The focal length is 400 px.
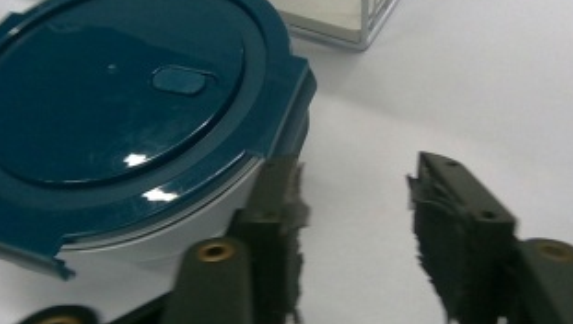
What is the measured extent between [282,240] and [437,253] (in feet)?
0.12

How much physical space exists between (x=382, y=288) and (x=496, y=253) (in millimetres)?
116

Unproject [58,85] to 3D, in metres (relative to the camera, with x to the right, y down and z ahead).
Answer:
(-0.093, -0.031, 0.173)

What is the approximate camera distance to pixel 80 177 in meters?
0.15

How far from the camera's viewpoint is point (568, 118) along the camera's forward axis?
0.21 metres

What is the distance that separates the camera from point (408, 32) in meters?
0.26

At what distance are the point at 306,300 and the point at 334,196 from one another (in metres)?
0.06

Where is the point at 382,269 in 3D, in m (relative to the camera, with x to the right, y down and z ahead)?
(0.045, 0.050, 0.184)

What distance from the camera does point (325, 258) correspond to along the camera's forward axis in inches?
7.50

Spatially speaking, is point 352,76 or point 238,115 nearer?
point 238,115

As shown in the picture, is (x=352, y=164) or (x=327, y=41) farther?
(x=327, y=41)

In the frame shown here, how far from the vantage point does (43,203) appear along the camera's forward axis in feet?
0.48

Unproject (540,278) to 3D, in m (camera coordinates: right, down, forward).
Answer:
(0.040, 0.018, 0.059)

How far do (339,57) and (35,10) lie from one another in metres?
0.16

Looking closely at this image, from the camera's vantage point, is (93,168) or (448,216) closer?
(448,216)

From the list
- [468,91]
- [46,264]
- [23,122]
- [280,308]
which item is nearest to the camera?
[280,308]

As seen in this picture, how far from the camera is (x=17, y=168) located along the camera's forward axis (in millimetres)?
154

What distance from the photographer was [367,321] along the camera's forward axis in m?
0.17

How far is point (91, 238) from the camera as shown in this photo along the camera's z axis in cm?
13.7

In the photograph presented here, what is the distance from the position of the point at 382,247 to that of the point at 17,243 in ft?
0.47

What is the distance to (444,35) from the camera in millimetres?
259

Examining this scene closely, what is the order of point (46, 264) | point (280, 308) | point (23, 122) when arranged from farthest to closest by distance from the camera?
point (23, 122), point (46, 264), point (280, 308)

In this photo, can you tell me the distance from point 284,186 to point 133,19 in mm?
143
